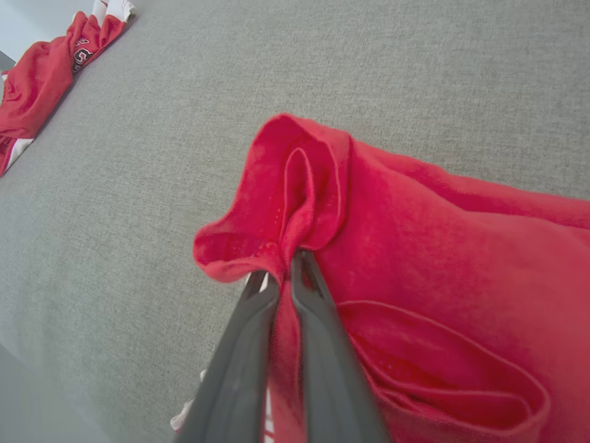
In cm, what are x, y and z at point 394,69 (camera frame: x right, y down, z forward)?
(5.7, -8.7, 17.8)

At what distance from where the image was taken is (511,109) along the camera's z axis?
0.466 feet

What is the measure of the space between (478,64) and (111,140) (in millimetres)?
281

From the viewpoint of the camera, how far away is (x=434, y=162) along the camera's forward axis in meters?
0.15

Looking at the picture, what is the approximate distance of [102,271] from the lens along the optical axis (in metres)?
0.22

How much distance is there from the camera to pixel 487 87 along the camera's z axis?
15.2 centimetres

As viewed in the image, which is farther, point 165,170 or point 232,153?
point 165,170

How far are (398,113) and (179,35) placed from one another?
0.804 ft

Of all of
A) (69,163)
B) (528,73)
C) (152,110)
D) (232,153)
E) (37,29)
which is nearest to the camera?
(528,73)

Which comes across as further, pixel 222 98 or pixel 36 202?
pixel 36 202

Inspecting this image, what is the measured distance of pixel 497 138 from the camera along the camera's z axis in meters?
0.14

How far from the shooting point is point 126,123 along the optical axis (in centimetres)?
27.1

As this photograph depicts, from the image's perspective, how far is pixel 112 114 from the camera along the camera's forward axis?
287 millimetres

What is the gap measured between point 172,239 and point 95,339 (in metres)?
0.10

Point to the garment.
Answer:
[424,222]

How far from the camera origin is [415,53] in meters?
0.18

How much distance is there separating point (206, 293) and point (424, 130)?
0.15 metres

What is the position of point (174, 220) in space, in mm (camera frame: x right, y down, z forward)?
(-81, -1, 203)
